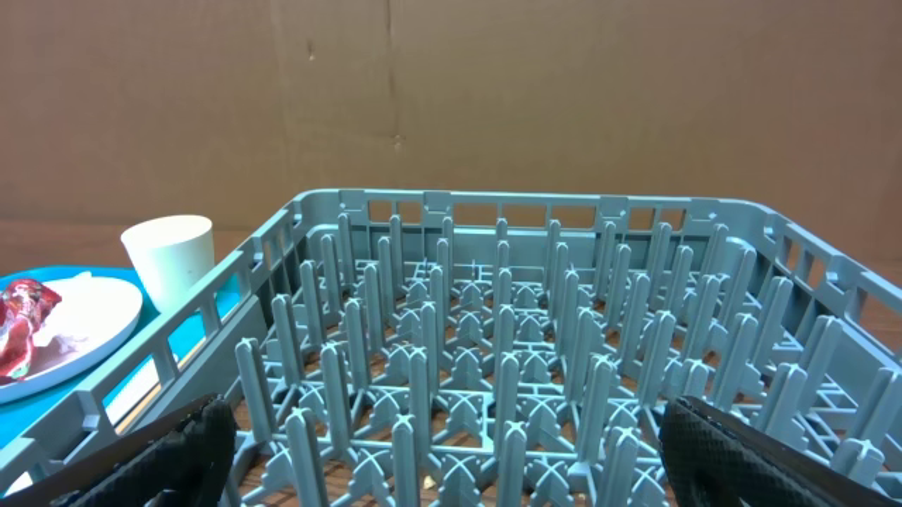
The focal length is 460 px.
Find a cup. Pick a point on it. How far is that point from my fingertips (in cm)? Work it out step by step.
Where the fingertips would meet: at (445, 419), depth: about 9.5 cm
Cup: at (167, 244), depth: about 41.2 cm
Ahead = object depth - fingertip depth = 41.2 - 9.5 = 31.7 cm
Right of the fingertips: about -25.4 cm
Down from the fingertips: about -4.1 cm
Total distance = sqrt(ahead^2 + right^2 + down^2) = sqrt(31.7^2 + (-25.4)^2 + (-4.1)^2) = 40.8 cm
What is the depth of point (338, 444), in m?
0.298
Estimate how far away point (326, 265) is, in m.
0.479
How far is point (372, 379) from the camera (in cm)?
37.6
